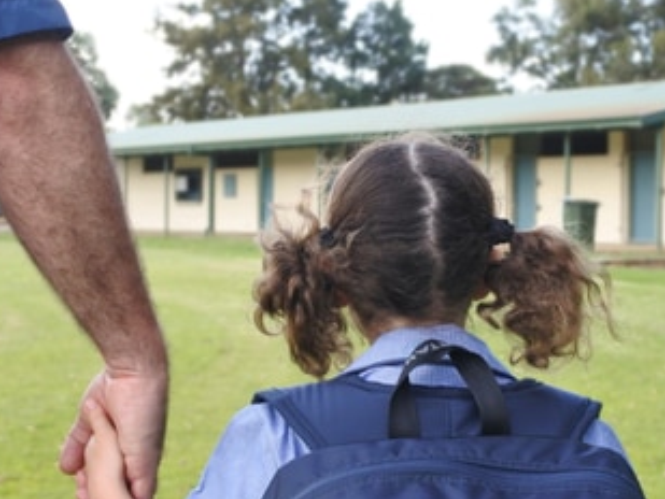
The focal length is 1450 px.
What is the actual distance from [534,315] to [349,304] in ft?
0.94

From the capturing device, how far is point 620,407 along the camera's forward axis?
804 centimetres

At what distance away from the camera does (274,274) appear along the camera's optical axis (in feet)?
7.25

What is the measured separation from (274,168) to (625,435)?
28.3m

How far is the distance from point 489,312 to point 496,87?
65046 millimetres

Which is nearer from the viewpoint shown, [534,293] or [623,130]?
[534,293]

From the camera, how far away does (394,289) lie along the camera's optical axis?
2.03m

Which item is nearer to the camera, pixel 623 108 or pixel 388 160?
pixel 388 160

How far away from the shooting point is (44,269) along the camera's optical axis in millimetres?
1802

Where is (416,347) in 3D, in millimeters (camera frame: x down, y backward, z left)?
(132, -1944, -113)

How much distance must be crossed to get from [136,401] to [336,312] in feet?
1.47

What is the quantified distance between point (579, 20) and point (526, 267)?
187 feet

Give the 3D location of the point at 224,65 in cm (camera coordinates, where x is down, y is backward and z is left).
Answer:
(-845, -6726, 492)

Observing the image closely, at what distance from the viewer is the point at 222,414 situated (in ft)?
26.3

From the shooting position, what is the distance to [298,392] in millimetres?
1896

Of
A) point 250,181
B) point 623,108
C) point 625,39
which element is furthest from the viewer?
point 625,39

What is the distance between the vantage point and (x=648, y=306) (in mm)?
13868

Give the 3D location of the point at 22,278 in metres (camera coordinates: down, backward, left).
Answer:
(0.40, -20.22, 4.25)

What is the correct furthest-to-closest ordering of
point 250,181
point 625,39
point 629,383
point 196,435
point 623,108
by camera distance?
point 625,39, point 250,181, point 623,108, point 629,383, point 196,435

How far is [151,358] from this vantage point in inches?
72.6

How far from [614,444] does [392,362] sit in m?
0.32

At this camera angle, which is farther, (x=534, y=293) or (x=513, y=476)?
(x=534, y=293)

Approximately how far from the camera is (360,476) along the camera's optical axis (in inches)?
65.3
